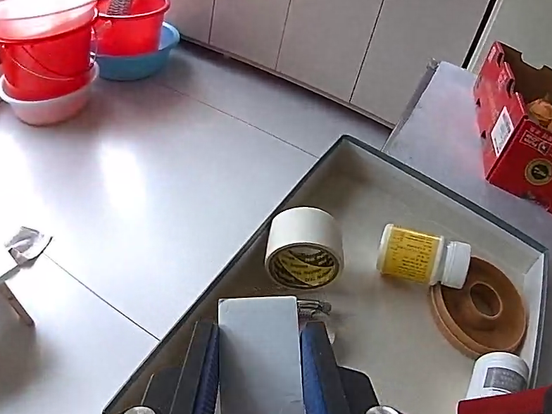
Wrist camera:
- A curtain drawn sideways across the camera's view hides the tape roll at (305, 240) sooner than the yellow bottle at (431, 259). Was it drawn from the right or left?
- left
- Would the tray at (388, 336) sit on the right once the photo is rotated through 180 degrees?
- no
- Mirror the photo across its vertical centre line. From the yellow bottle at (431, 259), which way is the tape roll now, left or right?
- right
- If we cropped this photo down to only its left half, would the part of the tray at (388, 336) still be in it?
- no
